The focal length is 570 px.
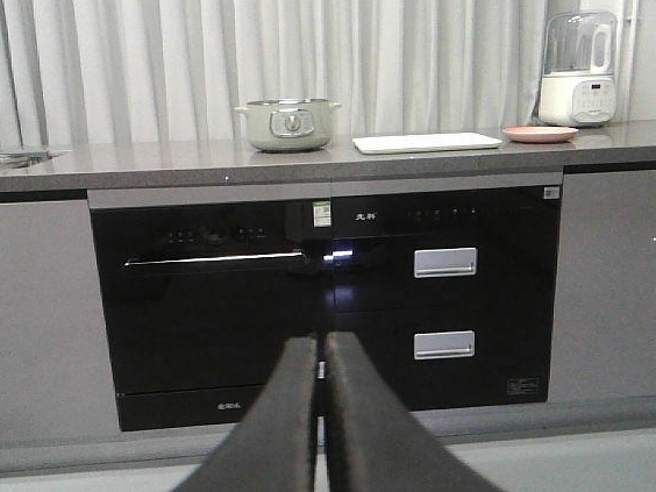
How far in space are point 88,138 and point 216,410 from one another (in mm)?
1033

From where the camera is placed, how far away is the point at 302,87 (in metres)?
1.961

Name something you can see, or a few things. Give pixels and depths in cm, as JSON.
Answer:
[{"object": "pale green lidded pot", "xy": [289, 126], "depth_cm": 151.2}, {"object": "white blender", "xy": [578, 71], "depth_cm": 183.5}, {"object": "cream tray", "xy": [428, 142], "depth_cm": 162.7}, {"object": "round pink plate", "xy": [539, 135], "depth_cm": 154.3}]

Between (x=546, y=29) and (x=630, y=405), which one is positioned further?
(x=546, y=29)

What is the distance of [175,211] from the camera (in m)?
1.395

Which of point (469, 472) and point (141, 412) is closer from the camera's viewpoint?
point (469, 472)

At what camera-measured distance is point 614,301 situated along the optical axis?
157.3cm

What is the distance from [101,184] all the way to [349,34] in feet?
3.224

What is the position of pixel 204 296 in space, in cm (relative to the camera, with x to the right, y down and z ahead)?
(-31.5, 12.8, 145.6)

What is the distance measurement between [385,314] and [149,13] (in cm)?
124.3

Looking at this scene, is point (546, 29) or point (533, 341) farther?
point (546, 29)

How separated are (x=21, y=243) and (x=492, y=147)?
119.1 centimetres

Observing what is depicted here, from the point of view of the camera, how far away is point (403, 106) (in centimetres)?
198.7

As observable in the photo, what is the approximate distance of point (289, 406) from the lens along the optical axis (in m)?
0.087

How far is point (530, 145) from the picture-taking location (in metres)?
1.516

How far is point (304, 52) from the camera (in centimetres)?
193.1

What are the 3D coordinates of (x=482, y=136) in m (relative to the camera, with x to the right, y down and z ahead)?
(0.444, -0.316, 1.668)

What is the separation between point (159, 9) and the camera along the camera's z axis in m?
1.844
